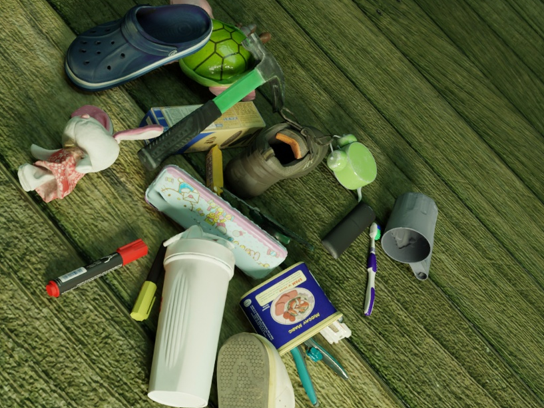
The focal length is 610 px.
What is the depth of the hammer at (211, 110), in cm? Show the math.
Edges: (263, 38), (142, 165)
Real span parallel to the image plane ≈ 26.9 cm
Span in pixels = √((263 - 142)² + (165 - 38)²) = 175 px
Depth = focal length · real span / span in pixels = 610 · 26.9 / 175 = 93.8 cm
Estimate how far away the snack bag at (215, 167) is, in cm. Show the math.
Edges: (216, 145), (216, 193)
Real span parallel to the image plane ≈ 7.6 cm
Span in pixels = 193 - 145 = 48 px
Depth = focal length · real span / span in pixels = 610 · 7.6 / 48 = 96.6 cm
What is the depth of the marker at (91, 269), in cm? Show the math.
Edges: (46, 292), (146, 245)
Real span parallel to the image plane ≈ 14.1 cm
Span in pixels = √((146 - 46)² + (292 - 245)²) = 110 px
Depth = focal length · real span / span in pixels = 610 · 14.1 / 110 = 78.2 cm
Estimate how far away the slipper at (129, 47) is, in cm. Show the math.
Edges: (65, 73), (206, 12)
Real span parallel to the image plane ≈ 23.8 cm
Span in pixels = √((206 - 65)² + (73 - 12)²) = 154 px
Depth = focal length · real span / span in pixels = 610 · 23.8 / 154 = 94.3 cm
